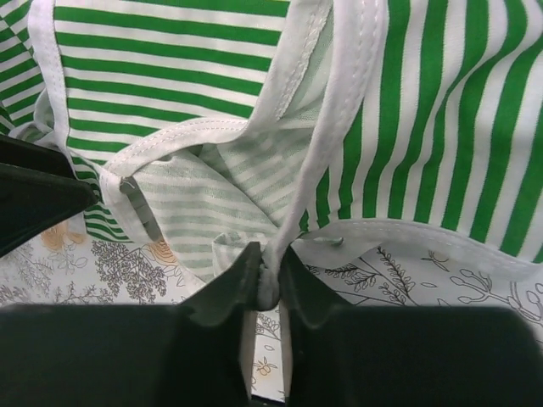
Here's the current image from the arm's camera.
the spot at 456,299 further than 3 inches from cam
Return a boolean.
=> true
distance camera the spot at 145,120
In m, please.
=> 0.152 metres
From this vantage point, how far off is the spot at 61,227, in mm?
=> 295 millimetres
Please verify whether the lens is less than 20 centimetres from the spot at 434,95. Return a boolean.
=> true
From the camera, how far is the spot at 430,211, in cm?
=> 12.7 centimetres
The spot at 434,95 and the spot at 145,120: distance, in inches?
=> 4.7 inches
